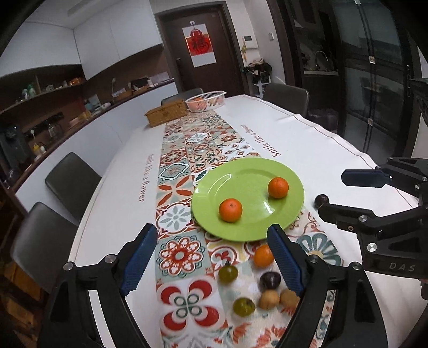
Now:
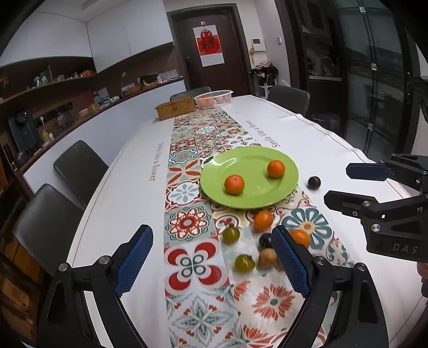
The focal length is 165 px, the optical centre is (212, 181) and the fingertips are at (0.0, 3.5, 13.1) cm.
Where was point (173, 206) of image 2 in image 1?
[163, 234]
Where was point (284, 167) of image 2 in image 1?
[288, 186]
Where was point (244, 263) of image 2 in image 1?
[243, 309]
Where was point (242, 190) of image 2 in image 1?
[239, 217]
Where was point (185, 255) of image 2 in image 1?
[179, 294]
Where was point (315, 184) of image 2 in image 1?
[322, 202]
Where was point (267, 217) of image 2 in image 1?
[269, 252]
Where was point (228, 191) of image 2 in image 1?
[223, 218]
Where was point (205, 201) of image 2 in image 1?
[198, 229]
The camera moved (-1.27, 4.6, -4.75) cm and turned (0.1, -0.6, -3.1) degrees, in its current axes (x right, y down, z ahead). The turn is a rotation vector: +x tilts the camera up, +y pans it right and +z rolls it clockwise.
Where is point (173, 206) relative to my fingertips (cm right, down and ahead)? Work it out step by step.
Match in image 1: (163, 234)
Lens distortion: too large to triangulate
Depth ≈ 35.1 cm
Right of the camera ≈ -8.5 cm
Down from the camera ≈ 5.3 cm
From the fingertips = (right, down, depth) - fingertips = (-8.5, 5.3, 35.1) - (0.0, 3.5, 13.1) = (-8.5, 1.8, 22.0) cm
Between the fingers? no
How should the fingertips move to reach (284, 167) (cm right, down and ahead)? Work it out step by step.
Match in image 1: (288, 186)
Lens distortion: too large to triangulate
Depth ≈ 33.0 cm
Right of the camera ≈ 15.7 cm
Down from the camera ≈ -3.0 cm
From the fingertips = (right, down, depth) - fingertips = (15.7, -3.0, 33.0) - (0.0, 3.5, 13.1) = (15.7, -6.5, 19.9) cm
Between the fingers? no
